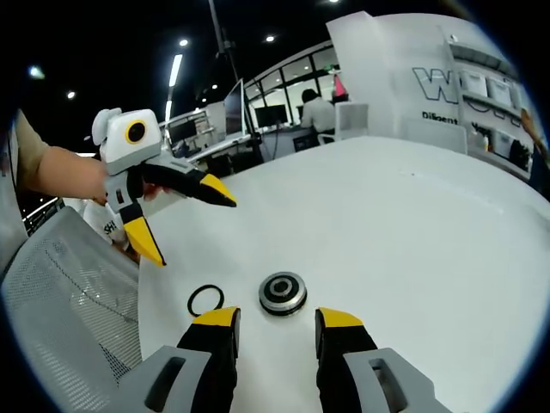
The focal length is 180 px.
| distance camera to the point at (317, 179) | 41 cm |
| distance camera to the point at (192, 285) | 20 cm |
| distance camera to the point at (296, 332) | 13 cm |
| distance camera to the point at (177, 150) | 290 cm |
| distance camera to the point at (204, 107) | 403 cm |
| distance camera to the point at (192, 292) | 18 cm |
